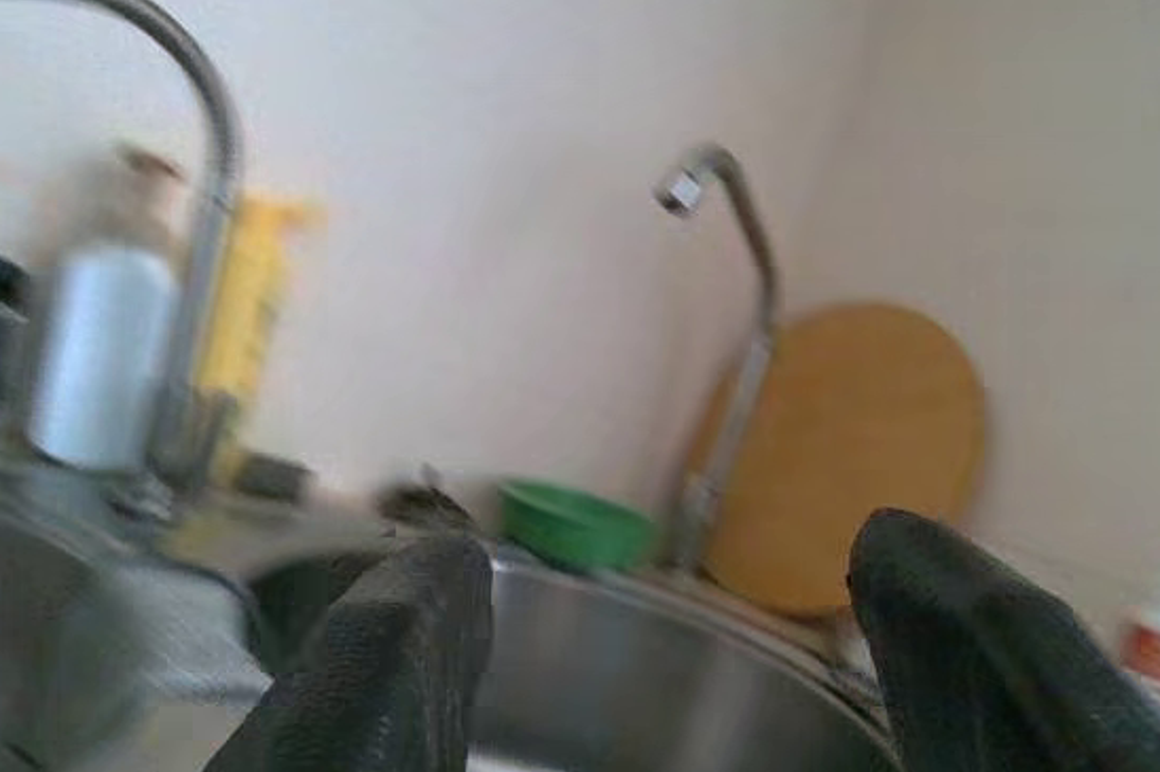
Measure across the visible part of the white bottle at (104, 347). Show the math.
True size: about 18.9 cm
Edges: (81, 468), (143, 153)
Size in pixels = sqrt((143 - 81)^2 + (468 - 153)^2) = 321 px
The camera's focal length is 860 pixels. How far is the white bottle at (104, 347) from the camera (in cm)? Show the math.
Depth = focal length * true size / size in pixels = 860 * 18.9 / 321 = 50.6 cm
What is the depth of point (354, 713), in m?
0.06
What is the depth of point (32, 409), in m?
0.49
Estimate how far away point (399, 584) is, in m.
0.08
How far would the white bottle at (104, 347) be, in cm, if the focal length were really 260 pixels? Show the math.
Depth = focal length * true size / size in pixels = 260 * 18.9 / 321 = 15.3 cm
